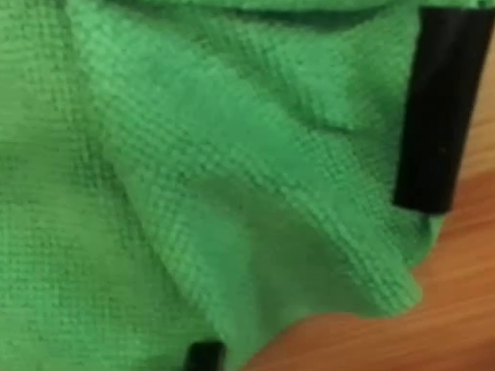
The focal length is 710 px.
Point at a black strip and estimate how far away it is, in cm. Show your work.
Pixel: (443, 111)
Edge pixels: (407, 97), (472, 113)
Apparent span = sqrt((472 - 407)^2 + (113 - 97)^2) = 67 px
Physical span: about 1.5 cm
Depth = focal length * physical span / apparent span = 710 * 1.5 / 67 = 15.9 cm
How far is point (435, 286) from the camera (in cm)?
19.2
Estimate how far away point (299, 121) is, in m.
0.157
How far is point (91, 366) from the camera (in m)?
0.181
